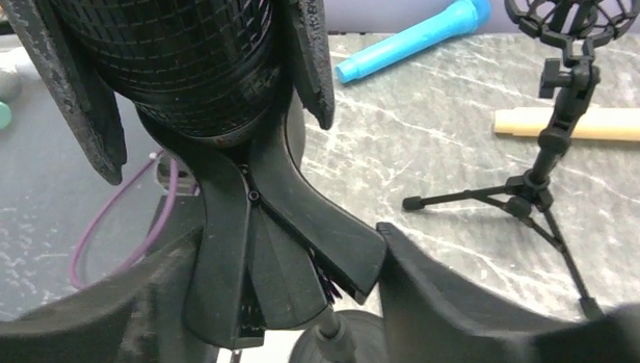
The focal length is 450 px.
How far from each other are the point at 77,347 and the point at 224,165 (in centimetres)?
6.3

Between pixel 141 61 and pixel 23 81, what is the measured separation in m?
0.710

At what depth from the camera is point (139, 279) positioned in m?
0.094

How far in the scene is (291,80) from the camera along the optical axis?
0.392 feet

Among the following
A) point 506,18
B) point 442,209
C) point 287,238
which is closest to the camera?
point 287,238

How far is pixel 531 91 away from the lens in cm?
55.9

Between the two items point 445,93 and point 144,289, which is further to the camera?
point 445,93

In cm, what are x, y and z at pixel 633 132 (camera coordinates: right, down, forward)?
(33.4, -5.2, 48.0)

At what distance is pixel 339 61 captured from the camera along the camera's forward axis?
628 mm

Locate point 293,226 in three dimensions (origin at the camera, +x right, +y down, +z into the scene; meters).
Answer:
(-0.006, 0.011, 0.108)

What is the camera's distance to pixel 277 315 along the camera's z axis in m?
0.107

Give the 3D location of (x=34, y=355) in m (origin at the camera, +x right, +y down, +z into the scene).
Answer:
(-0.033, 0.020, 0.052)

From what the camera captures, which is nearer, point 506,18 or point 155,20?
point 155,20

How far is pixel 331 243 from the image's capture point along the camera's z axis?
10.6cm

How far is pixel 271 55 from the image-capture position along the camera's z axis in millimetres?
104

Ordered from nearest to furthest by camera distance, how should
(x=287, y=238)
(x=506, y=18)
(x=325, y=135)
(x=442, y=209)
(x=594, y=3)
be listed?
(x=287, y=238) < (x=594, y=3) < (x=442, y=209) < (x=325, y=135) < (x=506, y=18)

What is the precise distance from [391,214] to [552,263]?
15.9 centimetres

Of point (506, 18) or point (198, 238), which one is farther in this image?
point (506, 18)

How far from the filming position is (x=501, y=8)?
2.061 ft

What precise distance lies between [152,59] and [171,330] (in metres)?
0.058

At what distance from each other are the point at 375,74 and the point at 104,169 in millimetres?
539

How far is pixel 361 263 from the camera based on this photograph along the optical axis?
105 millimetres

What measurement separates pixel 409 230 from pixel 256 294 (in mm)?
372
